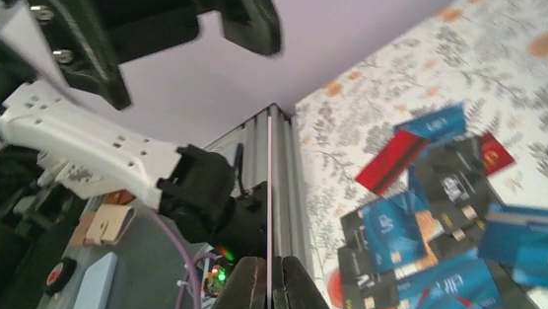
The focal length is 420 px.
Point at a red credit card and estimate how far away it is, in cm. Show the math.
Location: (405, 145)
Edges: (367, 187), (415, 135)
Size in pixels = √((415 - 367)² + (187 - 135)²) = 71 px
Actual size ≈ 8.3 cm
Depth = focal length · actual size / size in pixels = 420 · 8.3 / 71 = 49.1 cm
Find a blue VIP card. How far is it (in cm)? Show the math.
Location: (379, 226)
Edges: (350, 245), (417, 225)
Size in pixels = √((417 - 350)² + (245 - 225)²) = 70 px
Actual size ≈ 7.1 cm
Depth = focal length · actual size / size in pixels = 420 · 7.1 / 70 = 42.6 cm
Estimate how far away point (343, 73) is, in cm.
70.4
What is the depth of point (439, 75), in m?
0.54
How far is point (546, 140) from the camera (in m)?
0.38
